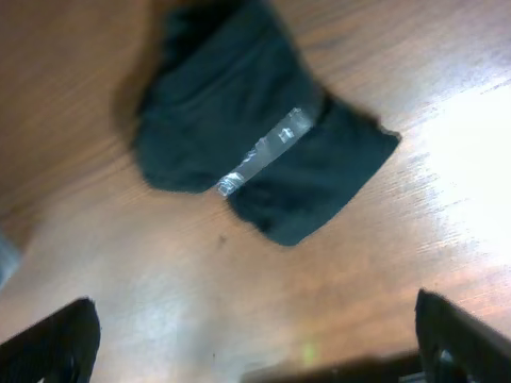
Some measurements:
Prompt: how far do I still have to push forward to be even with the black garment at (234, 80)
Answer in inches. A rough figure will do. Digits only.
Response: 6

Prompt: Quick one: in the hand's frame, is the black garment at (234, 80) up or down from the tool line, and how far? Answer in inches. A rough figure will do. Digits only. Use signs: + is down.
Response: -2

